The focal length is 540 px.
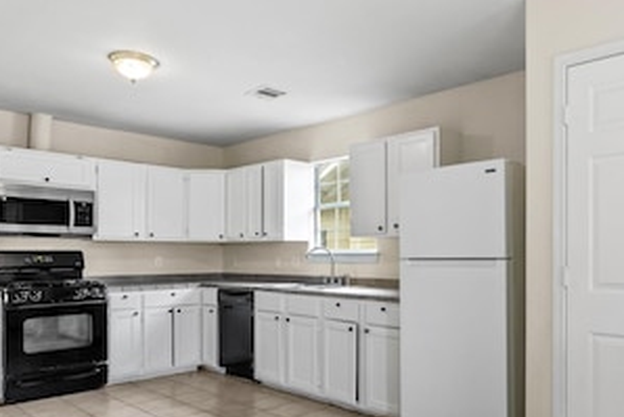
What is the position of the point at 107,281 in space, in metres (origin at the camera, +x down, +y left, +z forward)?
(0.82, 2.11, 6.07)

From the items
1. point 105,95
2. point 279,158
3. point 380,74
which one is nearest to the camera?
point 380,74

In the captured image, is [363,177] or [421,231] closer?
[421,231]

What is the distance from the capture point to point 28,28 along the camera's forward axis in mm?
3684

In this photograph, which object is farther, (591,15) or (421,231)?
(421,231)

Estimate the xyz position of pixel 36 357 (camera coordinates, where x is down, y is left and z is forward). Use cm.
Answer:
(131, 230, 491)

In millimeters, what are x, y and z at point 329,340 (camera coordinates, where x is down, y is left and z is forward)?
(1105, -175, 4378)

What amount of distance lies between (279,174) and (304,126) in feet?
2.15

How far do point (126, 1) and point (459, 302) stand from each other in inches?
99.6

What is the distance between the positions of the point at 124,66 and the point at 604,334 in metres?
3.43

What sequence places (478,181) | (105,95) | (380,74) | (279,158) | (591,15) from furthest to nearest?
(279,158) > (105,95) > (380,74) > (478,181) > (591,15)

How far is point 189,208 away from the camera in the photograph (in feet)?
20.6

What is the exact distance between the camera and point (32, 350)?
4904 millimetres

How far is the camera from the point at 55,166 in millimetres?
5537

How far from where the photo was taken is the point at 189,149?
6873 mm

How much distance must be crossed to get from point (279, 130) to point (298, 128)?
270mm

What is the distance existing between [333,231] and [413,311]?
2.17 meters

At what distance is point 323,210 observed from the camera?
5.70m

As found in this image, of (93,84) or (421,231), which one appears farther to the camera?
(93,84)

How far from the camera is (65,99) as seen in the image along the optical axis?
5.22 meters

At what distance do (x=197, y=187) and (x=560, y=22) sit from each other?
4485mm

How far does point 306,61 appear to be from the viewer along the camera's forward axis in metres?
3.98

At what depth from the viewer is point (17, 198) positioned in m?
5.29
